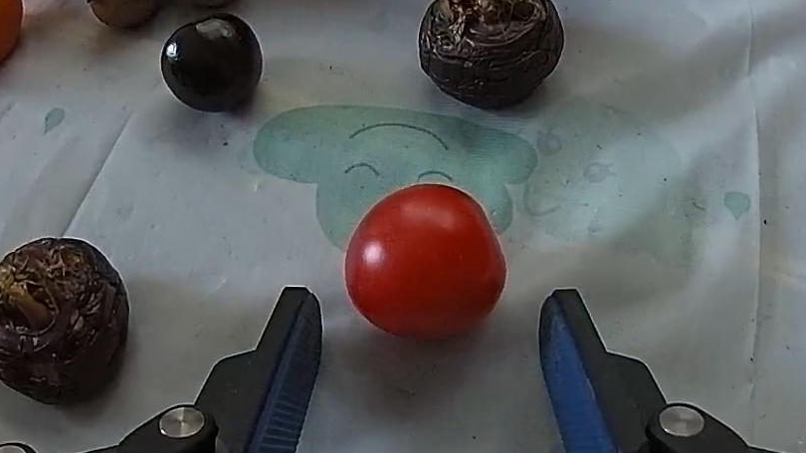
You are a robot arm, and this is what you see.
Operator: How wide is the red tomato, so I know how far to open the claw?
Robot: 3.0 cm
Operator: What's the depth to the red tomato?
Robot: 10.9 cm
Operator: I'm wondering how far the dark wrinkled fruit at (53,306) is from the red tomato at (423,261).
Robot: 7.7 cm
